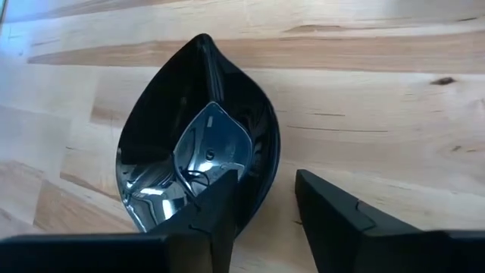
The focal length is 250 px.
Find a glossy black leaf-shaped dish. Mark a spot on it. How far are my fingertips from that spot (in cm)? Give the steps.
Where the fingertips would meet: pixel (270, 178), depth ≈ 10.9 cm
Glossy black leaf-shaped dish: pixel (201, 131), depth ≈ 13.2 cm
Ahead = object depth - fingertip depth = 13.2 - 10.9 = 2.3 cm
Right of the fingertips ≈ -3.5 cm
Down from the fingertips ≈ -2.1 cm
Distance = √(ahead² + right² + down²) = √(2.3² + (-3.5)² + (-2.1)²) = 4.7 cm
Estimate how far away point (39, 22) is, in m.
0.233
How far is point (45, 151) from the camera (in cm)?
20.2
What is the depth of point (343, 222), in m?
0.064
